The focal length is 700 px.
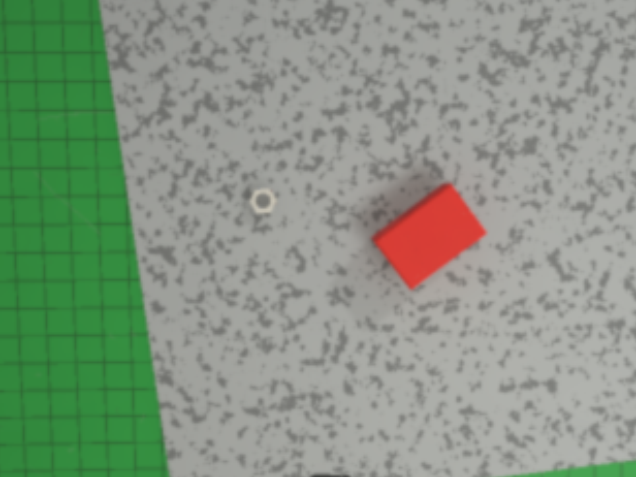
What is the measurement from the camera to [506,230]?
393mm

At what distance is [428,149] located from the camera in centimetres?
39.0

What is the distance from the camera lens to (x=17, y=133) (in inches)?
15.39

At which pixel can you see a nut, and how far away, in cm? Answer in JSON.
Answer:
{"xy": [257, 207], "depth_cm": 38.6}

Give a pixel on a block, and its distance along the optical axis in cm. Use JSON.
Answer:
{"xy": [428, 234], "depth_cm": 36.7}

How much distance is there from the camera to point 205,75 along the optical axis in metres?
0.387

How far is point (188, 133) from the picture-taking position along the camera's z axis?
1.277 feet

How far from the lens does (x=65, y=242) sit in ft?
1.299

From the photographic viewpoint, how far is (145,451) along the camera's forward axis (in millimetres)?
406
